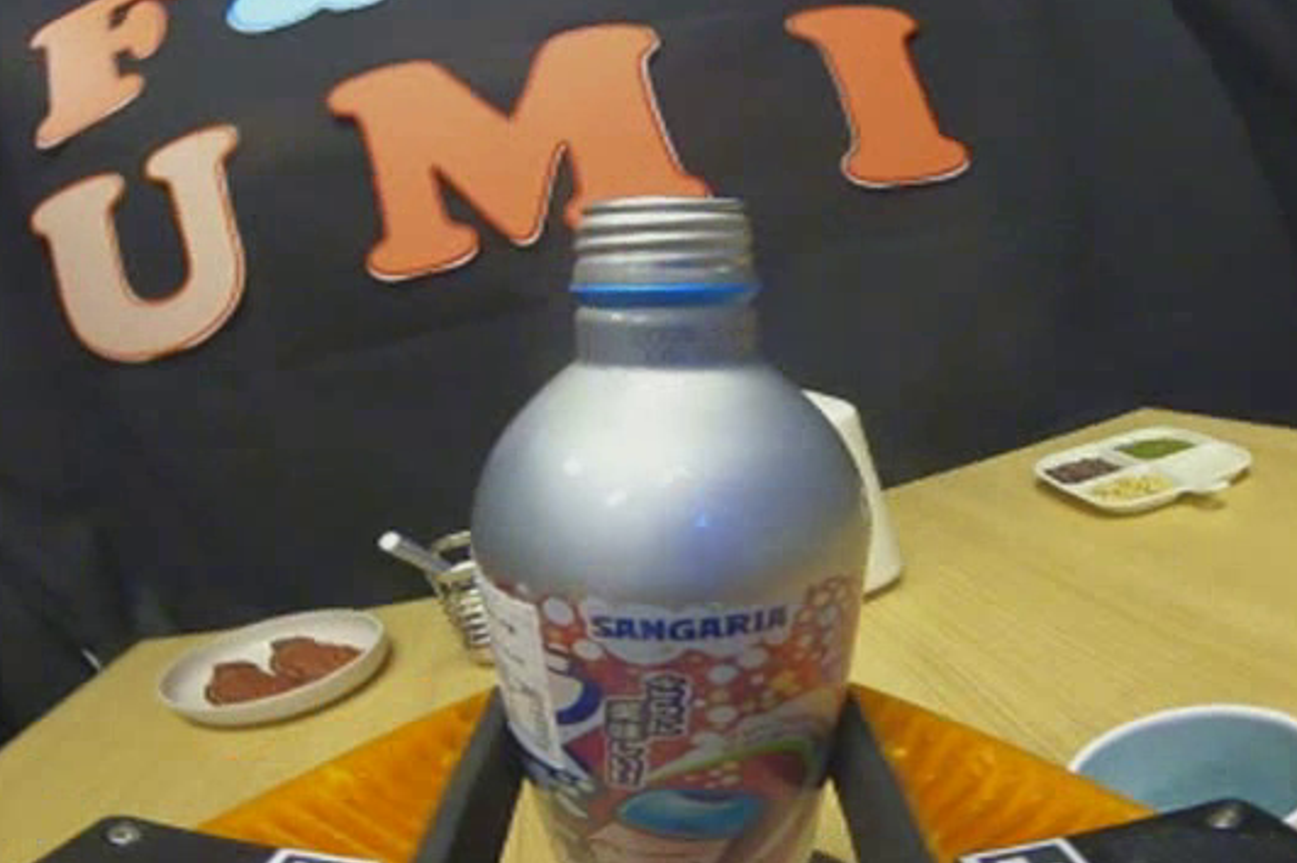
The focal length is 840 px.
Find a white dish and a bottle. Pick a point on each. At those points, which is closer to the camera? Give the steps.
White dish: pixel (327, 625), depth: about 55.9 cm
Bottle: pixel (664, 491), depth: about 10.4 cm
Compare the depths: 10.4 < 55.9
Closer to the camera: bottle
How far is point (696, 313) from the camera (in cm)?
10.8
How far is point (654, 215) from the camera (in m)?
0.106
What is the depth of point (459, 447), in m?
0.754
